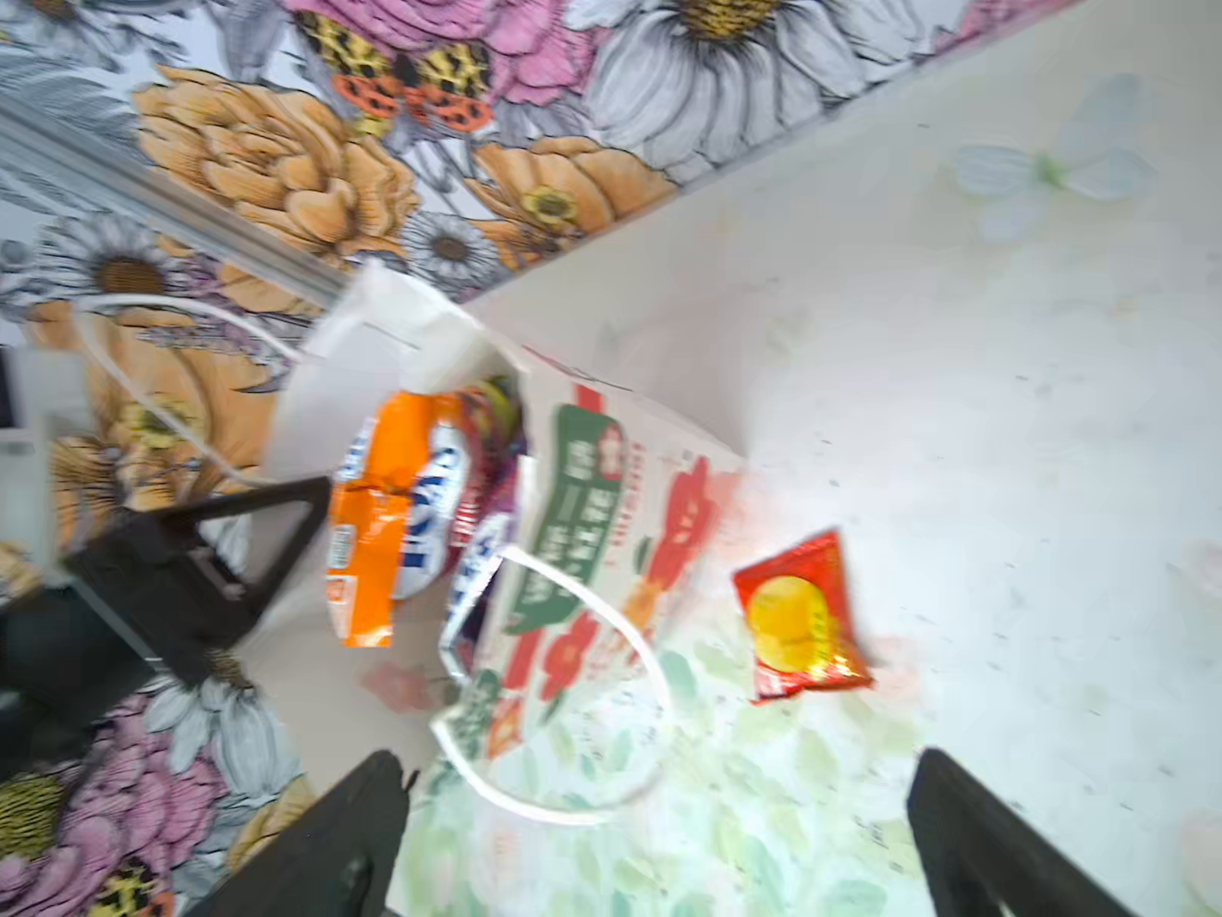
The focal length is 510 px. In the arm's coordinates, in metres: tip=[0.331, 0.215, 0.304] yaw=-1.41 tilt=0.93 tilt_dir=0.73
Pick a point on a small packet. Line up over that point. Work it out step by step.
Small packet: at (793, 587)
Spot straight below the gripper: (919, 680)
Error right in the image ≈ -0.071 m
Error up in the image ≈ 0.058 m
Image right, in the arm's axes = (cos(yaw), sin(yaw)) = (cos(-1.41), sin(-1.41)) = (0.160, -0.987)
Image up, in the arm's axes = (-sin(yaw), cos(yaw)) = (0.987, 0.160)
Move = error right × image right + error up × image up = -0.071 × (0.160, -0.987) + 0.058 × (0.987, 0.160) = (0.046, 0.079) m
New position = tip + move = (0.331, 0.215) + (0.046, 0.079) = (0.377, 0.294) m
Distance to move = √(0.046² + 0.079²) = 0.091 m
Lined up before the move (within 0.02 m)? 0.091 ≥ 0.02, so no
